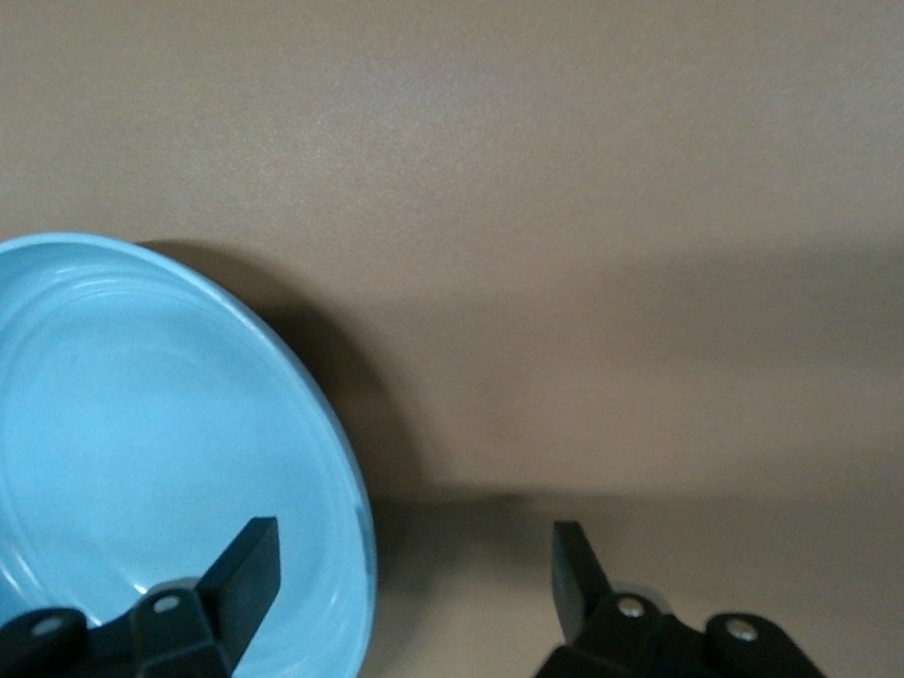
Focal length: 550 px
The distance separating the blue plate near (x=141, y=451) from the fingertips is 4.5 in.
